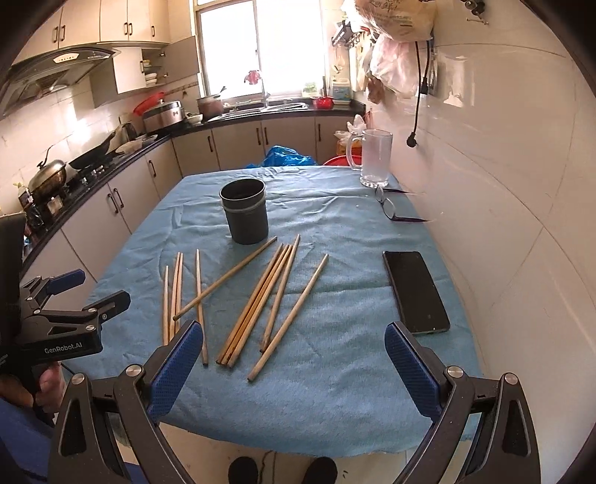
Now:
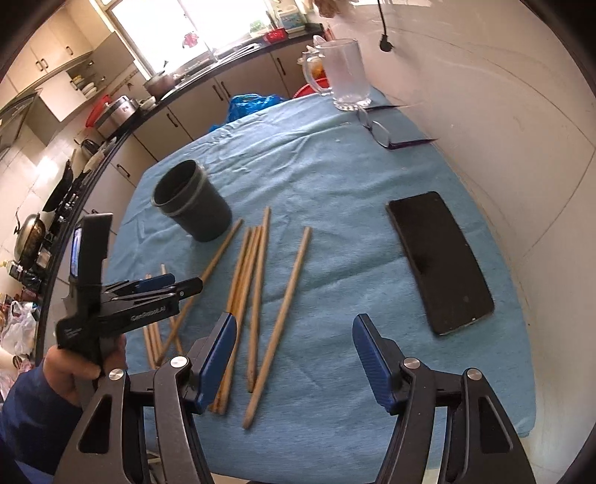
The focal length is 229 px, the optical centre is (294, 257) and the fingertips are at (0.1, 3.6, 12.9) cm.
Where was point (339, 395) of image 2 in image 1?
[332, 364]
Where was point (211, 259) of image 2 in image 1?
[245, 257]
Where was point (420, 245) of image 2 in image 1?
[402, 280]
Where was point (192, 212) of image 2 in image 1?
[246, 217]
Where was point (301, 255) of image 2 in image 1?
[319, 270]
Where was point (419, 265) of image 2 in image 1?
[399, 292]
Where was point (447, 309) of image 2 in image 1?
[415, 320]
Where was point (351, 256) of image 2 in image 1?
[354, 278]
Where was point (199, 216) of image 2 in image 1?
[249, 222]
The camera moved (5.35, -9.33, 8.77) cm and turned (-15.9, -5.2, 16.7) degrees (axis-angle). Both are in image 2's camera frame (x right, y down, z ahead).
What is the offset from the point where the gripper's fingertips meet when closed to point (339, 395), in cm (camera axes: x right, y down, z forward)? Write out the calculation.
Same point in image 1: (332, 364)
Lens distortion: too large to triangulate
Estimated depth ≈ 18.1 cm
Right of the camera ≈ 4.2 cm
Down from the camera ≈ 12.7 cm
From the fingertips = (right, down, depth) - fingertips = (4.2, 12.7, 18.1) - (0.1, 3.6, 12.9) = (4.1, 9.1, 5.2) cm
Is that point where the fingertips would close? no
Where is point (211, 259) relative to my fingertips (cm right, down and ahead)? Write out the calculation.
Same point in image 1: (245, 257)
Lens distortion: small
With the camera's turn undone = (245, 257) rotated by (15.9, 5.2, -16.7) degrees = (258, 205)
Disparity in y = 205 - 259 = -54 px
Pixels from centre = 205 - 257 = -52 px
Depth = (focal length × move down - pixels from centre × move ahead) / disparity = (229 × (-9.33) - (-52) × 8.77) / (-54) = (-2136.57 - (-456.04)) / (-54) = -1680.53 / (-54) = 31.1 cm
Right of the camera ≈ -11.7 cm
Down from the camera ≈ 0.3 cm
From the fingertips = (right, down, depth) - fingertips = (-11.7, 0.3, 31.1) - (0.1, 3.6, 12.9) = (-11.8, -3.3, 18.2) cm
Is that point where the fingertips would close? no
